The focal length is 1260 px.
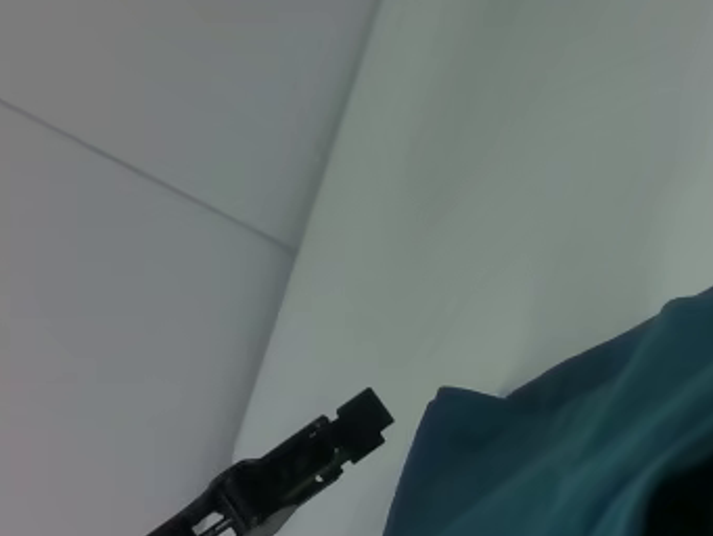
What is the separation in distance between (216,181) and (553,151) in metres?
0.49

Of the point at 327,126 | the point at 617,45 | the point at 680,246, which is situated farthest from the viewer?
the point at 327,126

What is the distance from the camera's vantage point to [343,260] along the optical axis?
0.99 metres

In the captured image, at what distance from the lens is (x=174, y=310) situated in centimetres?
107.0

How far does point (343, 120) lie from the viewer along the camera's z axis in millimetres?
1207

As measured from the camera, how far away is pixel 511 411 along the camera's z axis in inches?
23.34

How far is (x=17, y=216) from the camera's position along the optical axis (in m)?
1.03

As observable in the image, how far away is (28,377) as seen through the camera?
1.00 metres

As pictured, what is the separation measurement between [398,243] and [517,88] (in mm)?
147

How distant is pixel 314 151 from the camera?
1189 mm

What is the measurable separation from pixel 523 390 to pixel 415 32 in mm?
596

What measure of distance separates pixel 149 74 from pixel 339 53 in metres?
0.20

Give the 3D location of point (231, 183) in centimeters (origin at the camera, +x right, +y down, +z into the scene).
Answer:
(-11.1, -7.5, 113.4)

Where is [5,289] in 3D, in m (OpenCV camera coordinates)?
(-0.273, 0.017, 1.009)

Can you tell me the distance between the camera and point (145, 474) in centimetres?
101.3

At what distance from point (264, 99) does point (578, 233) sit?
23.80 inches

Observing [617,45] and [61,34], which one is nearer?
[617,45]

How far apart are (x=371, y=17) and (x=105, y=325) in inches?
17.00

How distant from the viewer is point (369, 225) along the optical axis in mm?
974

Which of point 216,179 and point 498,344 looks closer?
point 498,344

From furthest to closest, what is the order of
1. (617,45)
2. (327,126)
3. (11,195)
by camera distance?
(327,126) > (11,195) > (617,45)

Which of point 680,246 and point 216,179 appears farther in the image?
point 216,179

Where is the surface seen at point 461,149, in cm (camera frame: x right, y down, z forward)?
(7.1, -8.0, 85.2)
